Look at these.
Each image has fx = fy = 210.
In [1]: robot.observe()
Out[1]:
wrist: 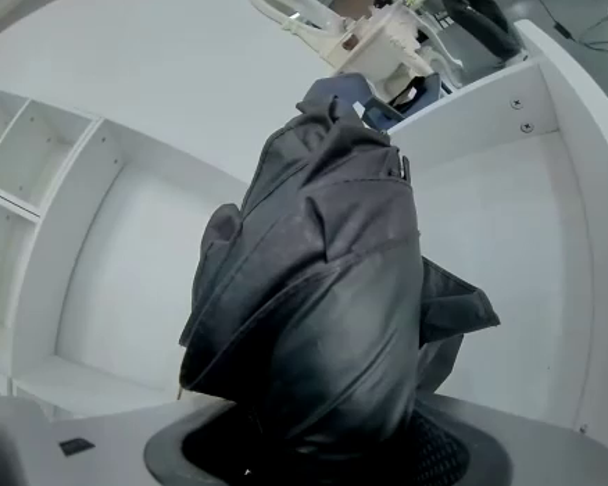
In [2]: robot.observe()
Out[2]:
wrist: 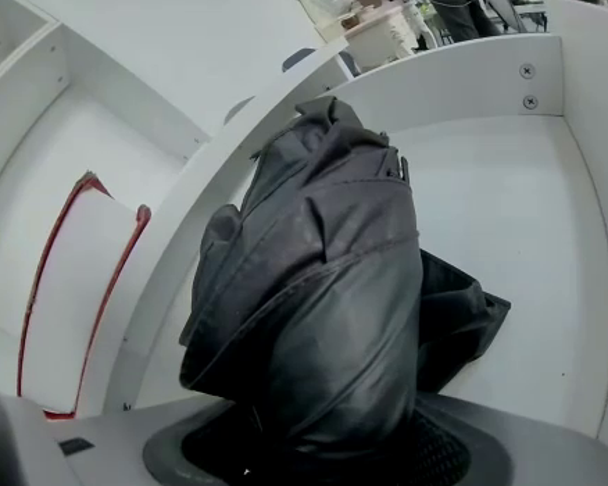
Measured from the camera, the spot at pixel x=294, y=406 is 6.4 centimetres away.
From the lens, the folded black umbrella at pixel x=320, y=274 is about 7.2 centimetres away.
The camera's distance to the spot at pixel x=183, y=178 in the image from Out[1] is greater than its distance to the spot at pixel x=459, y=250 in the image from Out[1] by 46.0 centimetres.
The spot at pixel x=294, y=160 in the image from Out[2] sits 9.2 centimetres from the camera.
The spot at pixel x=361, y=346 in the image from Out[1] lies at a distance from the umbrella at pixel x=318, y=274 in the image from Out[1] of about 3.0 centimetres.
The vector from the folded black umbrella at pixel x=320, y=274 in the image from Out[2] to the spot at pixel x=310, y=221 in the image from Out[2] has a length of 2.0 centimetres.
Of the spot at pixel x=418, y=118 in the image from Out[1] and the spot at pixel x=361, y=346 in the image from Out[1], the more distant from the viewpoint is the spot at pixel x=418, y=118 in the image from Out[1].
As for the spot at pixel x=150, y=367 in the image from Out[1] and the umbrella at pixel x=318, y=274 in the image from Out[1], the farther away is the spot at pixel x=150, y=367 in the image from Out[1].
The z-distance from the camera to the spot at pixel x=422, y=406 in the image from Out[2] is 6.1 centimetres.
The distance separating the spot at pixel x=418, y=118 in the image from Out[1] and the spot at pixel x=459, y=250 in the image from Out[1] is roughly 16.3 centimetres.
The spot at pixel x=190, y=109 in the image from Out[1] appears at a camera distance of 77.4 centimetres.
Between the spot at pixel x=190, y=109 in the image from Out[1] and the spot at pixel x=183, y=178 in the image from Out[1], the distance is 37.2 centimetres.
